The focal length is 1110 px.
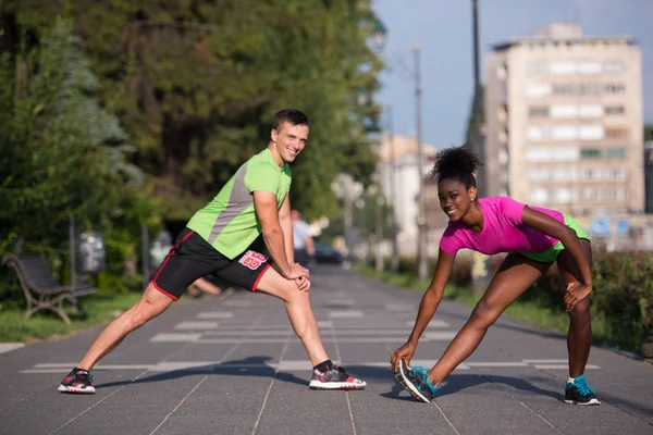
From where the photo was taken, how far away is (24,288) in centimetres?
1491

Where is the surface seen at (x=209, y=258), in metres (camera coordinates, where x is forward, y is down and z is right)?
(7.62, 0.28, -0.81)

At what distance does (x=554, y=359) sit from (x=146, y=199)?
17.7m

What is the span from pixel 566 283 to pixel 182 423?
8.41 feet

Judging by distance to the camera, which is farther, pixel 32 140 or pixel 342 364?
pixel 32 140

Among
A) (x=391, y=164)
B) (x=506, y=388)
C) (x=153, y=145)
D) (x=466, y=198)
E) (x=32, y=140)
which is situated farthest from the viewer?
(x=391, y=164)

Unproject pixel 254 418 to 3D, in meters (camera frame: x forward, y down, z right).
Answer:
(6.62, 1.20, -0.43)

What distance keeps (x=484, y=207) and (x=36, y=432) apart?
296 cm

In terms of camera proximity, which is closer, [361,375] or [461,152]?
[461,152]

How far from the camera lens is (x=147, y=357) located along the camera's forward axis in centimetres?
1095

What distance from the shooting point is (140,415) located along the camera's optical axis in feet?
22.2

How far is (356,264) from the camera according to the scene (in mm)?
76438

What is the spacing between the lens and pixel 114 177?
24016 mm

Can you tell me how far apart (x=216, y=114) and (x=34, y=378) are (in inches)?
821

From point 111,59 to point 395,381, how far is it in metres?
20.7

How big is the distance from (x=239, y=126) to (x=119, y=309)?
12247 millimetres

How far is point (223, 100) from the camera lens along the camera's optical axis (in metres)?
28.1

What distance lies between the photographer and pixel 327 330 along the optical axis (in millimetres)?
14875

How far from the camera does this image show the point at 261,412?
685 centimetres

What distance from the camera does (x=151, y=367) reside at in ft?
32.6

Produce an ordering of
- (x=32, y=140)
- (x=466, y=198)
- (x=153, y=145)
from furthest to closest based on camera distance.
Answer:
(x=153, y=145) → (x=32, y=140) → (x=466, y=198)

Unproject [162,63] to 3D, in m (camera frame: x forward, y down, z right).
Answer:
(28.17, -3.92, -4.16)

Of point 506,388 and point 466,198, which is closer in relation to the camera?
point 466,198
